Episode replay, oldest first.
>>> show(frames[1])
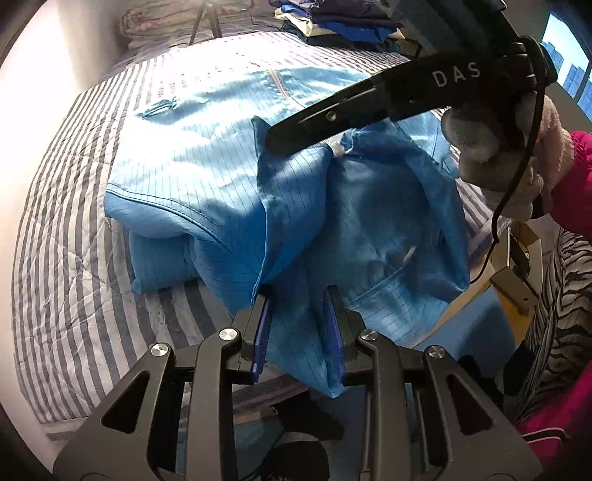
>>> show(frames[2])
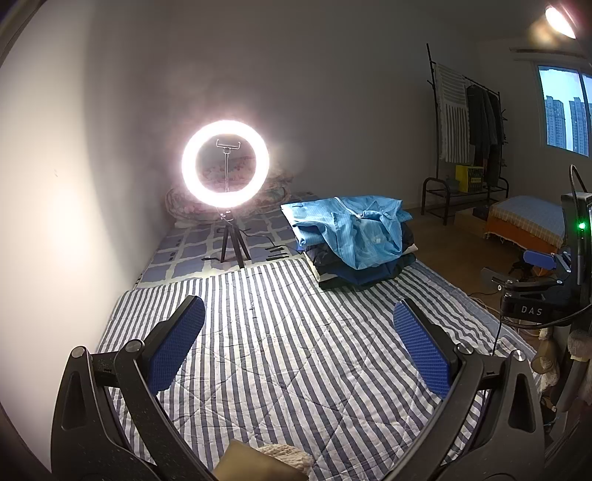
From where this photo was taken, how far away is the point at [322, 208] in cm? approximately 65.9 centimeters
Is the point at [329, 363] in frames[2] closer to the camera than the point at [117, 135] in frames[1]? nope
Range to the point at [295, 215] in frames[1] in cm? approximately 11.9 centimeters
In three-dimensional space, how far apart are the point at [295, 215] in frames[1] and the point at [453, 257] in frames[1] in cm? approximately 12.2 centimeters
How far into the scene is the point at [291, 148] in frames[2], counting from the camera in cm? approximately 144.0 centimeters
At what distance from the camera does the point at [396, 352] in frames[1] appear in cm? approximately 6.7 centimeters
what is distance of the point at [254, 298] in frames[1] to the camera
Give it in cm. approximately 11.4 centimeters
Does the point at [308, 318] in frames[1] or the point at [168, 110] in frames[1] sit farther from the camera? the point at [168, 110] in frames[1]
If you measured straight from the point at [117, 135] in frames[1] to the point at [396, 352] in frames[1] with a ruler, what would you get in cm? approximately 35.0 centimeters
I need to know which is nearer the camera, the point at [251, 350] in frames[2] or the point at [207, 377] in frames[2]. the point at [207, 377] in frames[2]
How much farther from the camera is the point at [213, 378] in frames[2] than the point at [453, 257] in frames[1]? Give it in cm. 20.1 centimeters
